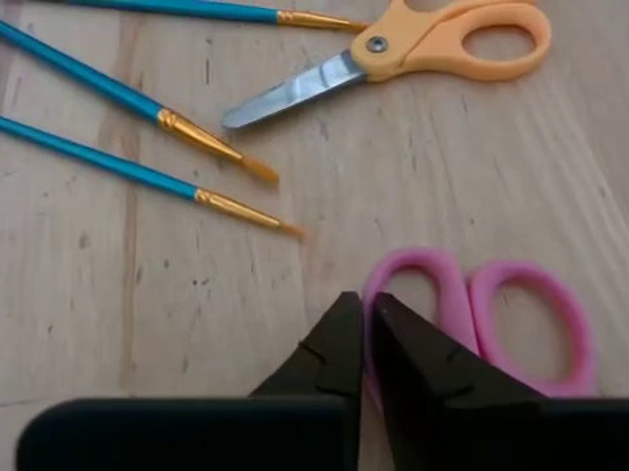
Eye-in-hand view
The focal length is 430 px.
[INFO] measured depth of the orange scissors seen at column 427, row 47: 0.142 metres
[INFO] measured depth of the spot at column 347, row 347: 0.073 metres
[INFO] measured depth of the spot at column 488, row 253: 0.122 metres
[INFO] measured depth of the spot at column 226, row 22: 0.160 metres
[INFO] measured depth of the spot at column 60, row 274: 0.124 metres
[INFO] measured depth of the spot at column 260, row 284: 0.121 metres
